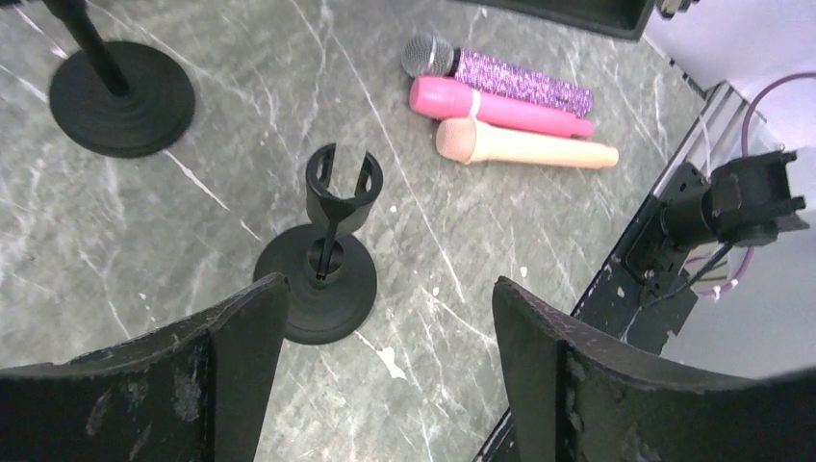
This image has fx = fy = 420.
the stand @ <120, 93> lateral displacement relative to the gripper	245 millimeters to the left
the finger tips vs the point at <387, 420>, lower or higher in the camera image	higher
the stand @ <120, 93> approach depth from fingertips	237 millimeters
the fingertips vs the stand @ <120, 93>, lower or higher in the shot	lower
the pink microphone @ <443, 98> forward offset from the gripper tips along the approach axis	305 millimeters
